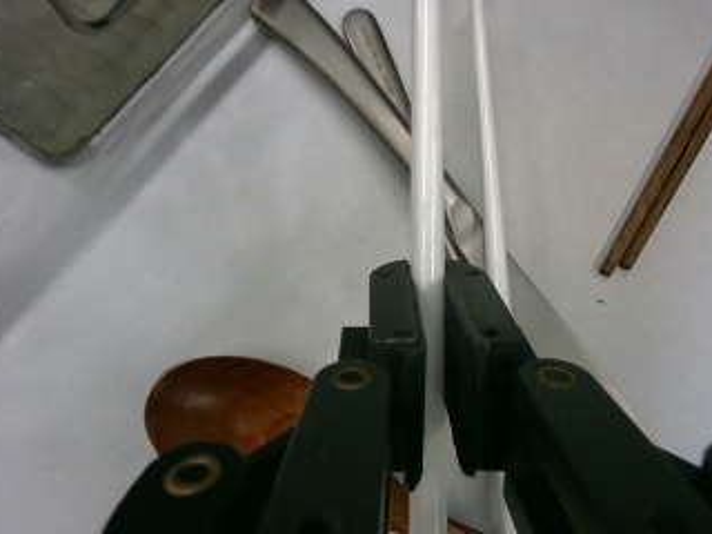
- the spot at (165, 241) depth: 6.2 inches.
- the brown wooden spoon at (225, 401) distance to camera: 5.4 inches.
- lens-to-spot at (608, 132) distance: 6.8 inches.
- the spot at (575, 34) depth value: 7.2 inches.
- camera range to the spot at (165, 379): 5.2 inches.
